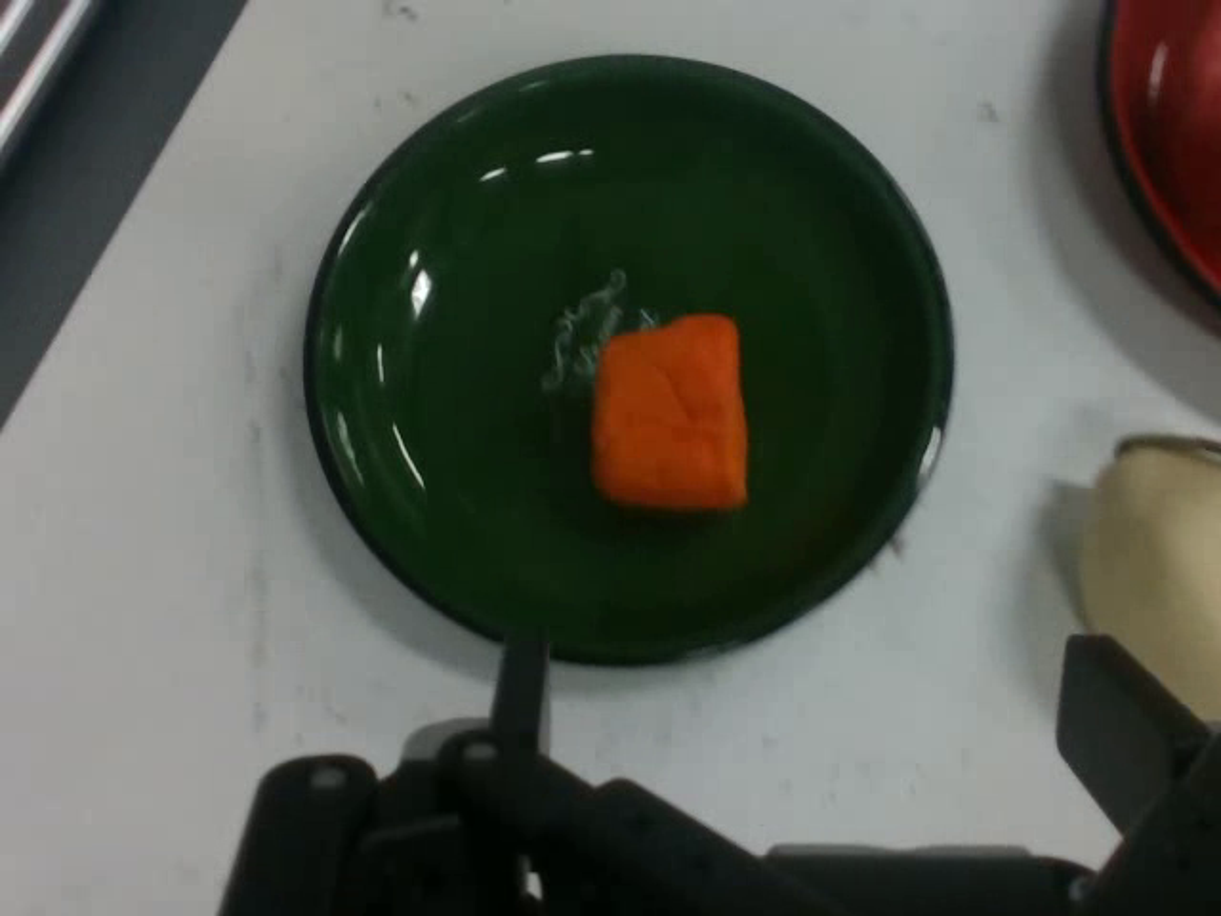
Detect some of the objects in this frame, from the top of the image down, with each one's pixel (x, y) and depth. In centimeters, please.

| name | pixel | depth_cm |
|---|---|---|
| red bowl | [1158, 77] | 42.8 |
| green plate | [439, 296] | 43.4 |
| orange cube | [670, 432] | 36.4 |
| beige round object | [1151, 571] | 34.2 |

